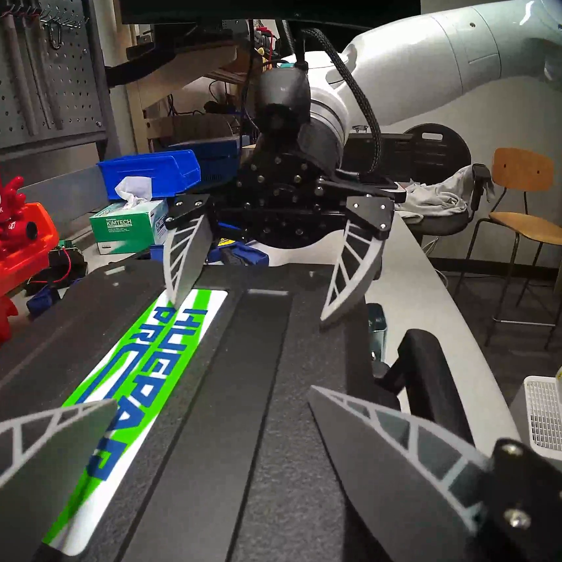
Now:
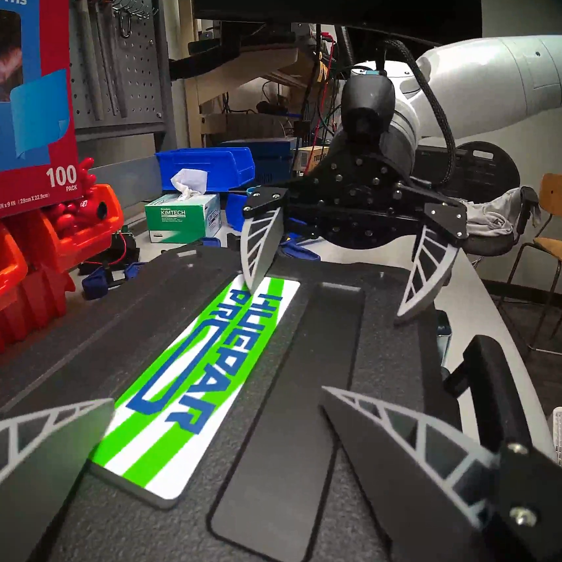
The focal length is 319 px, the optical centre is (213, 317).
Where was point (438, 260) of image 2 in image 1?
[361, 256]
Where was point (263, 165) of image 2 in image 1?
[210, 166]
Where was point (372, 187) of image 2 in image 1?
[294, 185]
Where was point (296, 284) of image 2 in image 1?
[223, 294]
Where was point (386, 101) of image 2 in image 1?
[298, 94]
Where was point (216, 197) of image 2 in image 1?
[162, 202]
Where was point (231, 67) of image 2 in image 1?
[169, 69]
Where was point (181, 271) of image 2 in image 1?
[108, 290]
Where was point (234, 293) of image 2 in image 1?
[158, 311]
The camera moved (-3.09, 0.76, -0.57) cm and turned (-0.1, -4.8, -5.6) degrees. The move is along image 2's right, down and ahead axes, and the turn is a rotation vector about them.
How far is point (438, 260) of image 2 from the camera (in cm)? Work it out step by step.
In image 1: (361, 256)
Lens distortion: too large to triangulate
Depth ≈ 16.3 cm
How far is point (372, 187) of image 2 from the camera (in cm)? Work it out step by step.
In image 1: (294, 185)
Lens distortion: too large to triangulate
Depth ≈ 20.7 cm
